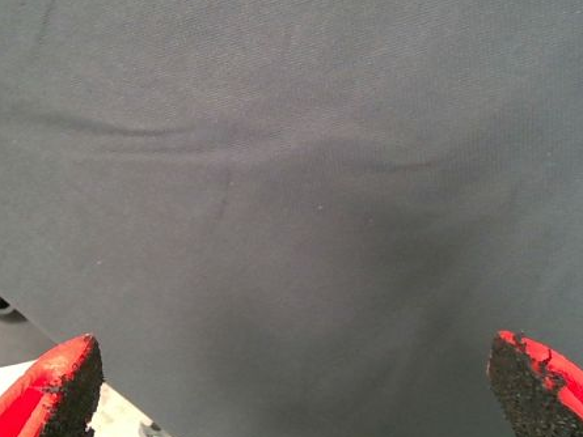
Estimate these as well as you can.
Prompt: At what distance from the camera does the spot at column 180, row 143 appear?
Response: 16.3 cm

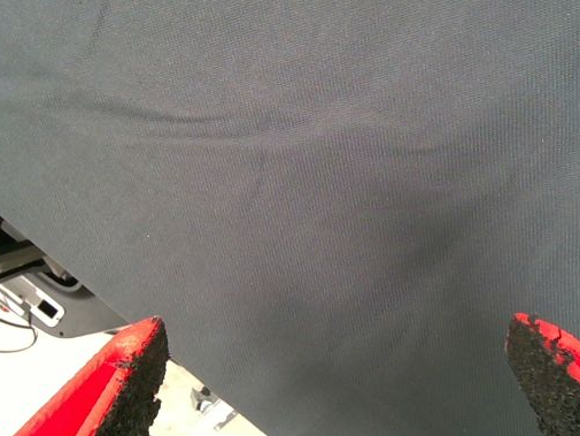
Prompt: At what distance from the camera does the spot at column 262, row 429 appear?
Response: 20.1 cm

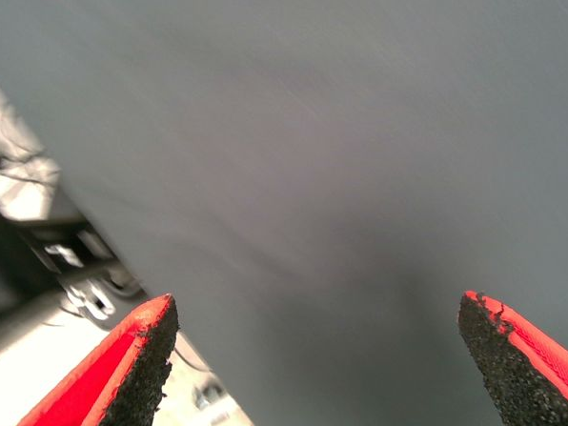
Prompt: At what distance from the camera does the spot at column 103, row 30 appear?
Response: 19.0 cm

